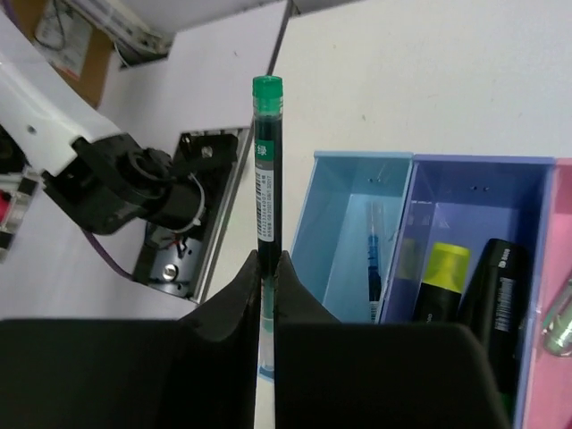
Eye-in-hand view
For my depth test, please say which of the black highlighter seen at [497, 304] and the green cap seen at [267, 88] is the farther object.
A. the black highlighter
B. the green cap
Answer: A
Work out how far the blue-white pen seen at [373, 246] is from the camera's viewpoint.
A. 162 mm
B. 295 mm
C. 89 mm
Answer: B
Looking at this photo, what's the depth of point [199, 83]?
A. 253 mm
B. 497 mm
Answer: B
